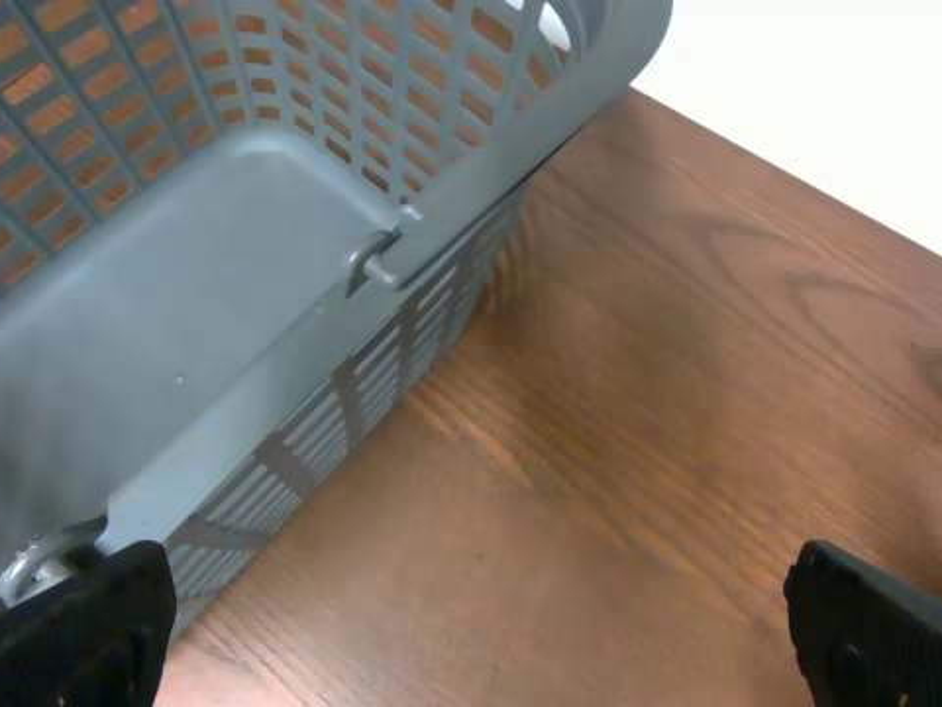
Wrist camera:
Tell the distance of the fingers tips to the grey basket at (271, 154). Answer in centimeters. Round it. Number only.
44
